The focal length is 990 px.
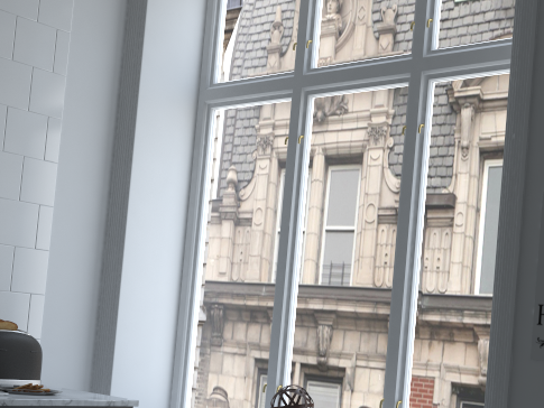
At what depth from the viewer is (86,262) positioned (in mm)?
3964

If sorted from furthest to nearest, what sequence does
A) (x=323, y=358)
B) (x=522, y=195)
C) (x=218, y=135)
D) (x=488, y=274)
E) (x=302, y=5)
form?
1. (x=218, y=135)
2. (x=302, y=5)
3. (x=323, y=358)
4. (x=488, y=274)
5. (x=522, y=195)

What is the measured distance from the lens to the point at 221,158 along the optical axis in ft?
13.7

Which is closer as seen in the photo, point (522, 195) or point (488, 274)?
point (522, 195)

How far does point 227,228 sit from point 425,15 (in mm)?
1204

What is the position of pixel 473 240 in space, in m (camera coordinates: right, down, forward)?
(0.66, 0.12, 3.22)

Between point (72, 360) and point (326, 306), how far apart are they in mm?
1031

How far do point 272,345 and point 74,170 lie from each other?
1.02 meters

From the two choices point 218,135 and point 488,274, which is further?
point 218,135

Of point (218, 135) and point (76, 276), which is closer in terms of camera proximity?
point (76, 276)

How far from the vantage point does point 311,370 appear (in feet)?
11.9

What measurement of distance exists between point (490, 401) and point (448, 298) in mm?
623

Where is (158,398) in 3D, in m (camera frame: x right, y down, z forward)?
(-0.46, 0.79, 4.07)

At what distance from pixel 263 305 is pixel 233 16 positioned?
4.05 ft

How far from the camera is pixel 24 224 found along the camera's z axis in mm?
3781

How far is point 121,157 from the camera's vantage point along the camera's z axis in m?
4.05

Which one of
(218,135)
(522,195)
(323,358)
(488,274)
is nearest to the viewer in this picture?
(522,195)

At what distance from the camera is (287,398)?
3.70 metres

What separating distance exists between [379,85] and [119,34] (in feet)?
3.76

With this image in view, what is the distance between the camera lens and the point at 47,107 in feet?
12.7

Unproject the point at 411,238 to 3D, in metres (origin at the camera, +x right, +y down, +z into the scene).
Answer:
(0.47, 0.12, 3.37)

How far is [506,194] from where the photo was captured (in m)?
2.75

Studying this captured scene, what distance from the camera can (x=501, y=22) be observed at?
328 centimetres
